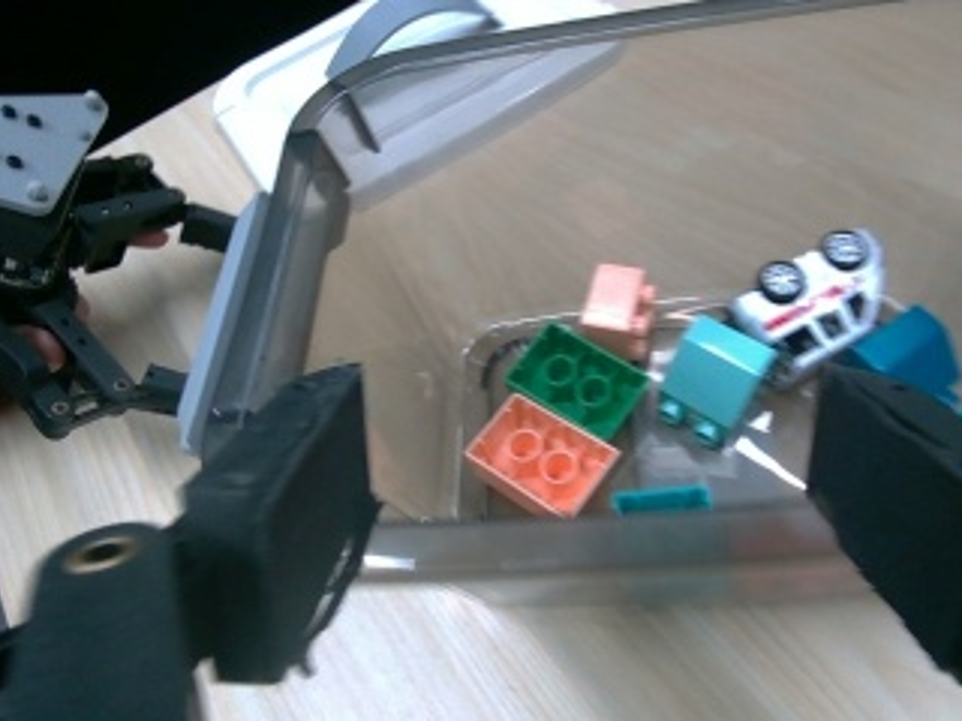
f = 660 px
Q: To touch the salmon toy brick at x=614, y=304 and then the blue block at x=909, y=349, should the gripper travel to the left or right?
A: Right
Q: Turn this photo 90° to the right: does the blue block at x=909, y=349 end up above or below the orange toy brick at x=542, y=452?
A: Below
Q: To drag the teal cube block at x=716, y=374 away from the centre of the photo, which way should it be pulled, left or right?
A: Right
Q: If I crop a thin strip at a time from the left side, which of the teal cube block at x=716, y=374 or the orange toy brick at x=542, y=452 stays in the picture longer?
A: The teal cube block
